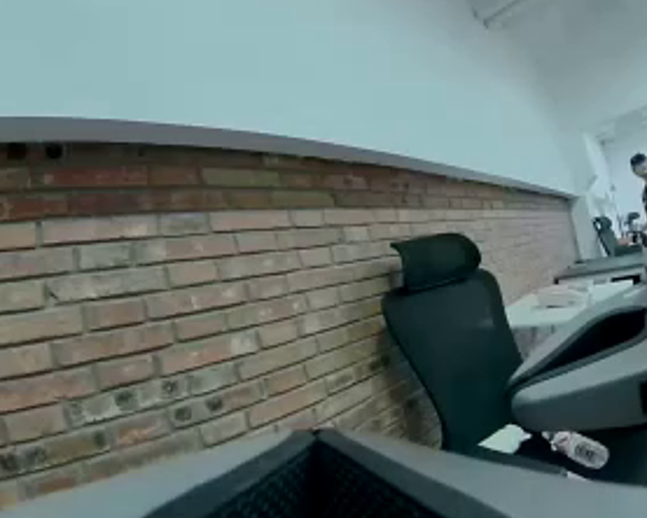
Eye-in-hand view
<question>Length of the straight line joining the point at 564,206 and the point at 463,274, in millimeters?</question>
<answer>~2856 millimeters.</answer>
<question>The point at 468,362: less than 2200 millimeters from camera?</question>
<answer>Yes.</answer>
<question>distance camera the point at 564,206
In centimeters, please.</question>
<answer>~315.7 centimeters.</answer>
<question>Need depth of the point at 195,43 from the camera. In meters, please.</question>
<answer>~0.696 meters.</answer>
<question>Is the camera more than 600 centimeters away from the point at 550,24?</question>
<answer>No.</answer>
